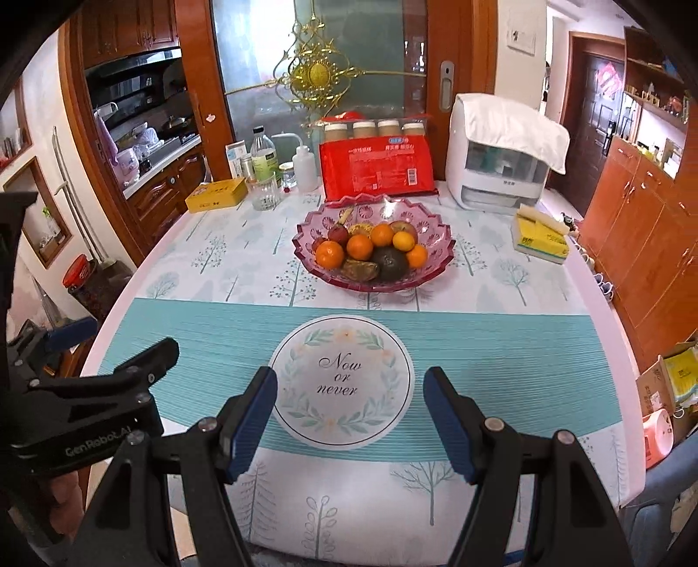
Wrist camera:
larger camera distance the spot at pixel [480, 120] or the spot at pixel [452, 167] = the spot at pixel [452, 167]
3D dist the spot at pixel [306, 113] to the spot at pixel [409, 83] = 31.7 centimetres
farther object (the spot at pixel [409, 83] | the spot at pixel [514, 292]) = the spot at pixel [409, 83]
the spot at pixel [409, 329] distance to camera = 39.6 centimetres
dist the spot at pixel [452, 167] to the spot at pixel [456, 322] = 42.9 centimetres
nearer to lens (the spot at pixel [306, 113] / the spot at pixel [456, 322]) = the spot at pixel [456, 322]
